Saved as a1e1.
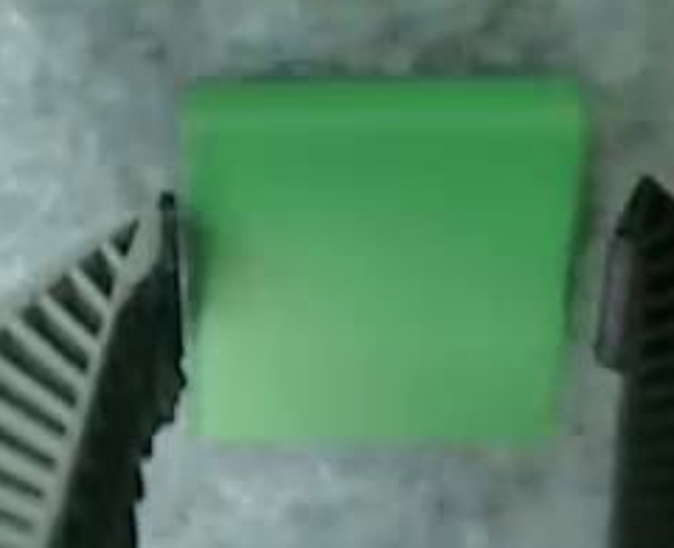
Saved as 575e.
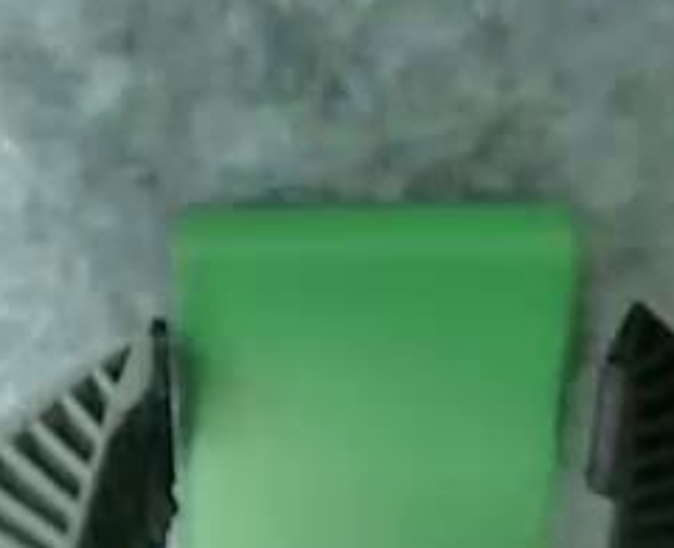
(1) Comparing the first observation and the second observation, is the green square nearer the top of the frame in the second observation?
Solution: no
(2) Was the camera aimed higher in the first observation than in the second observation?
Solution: no
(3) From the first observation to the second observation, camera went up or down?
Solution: up
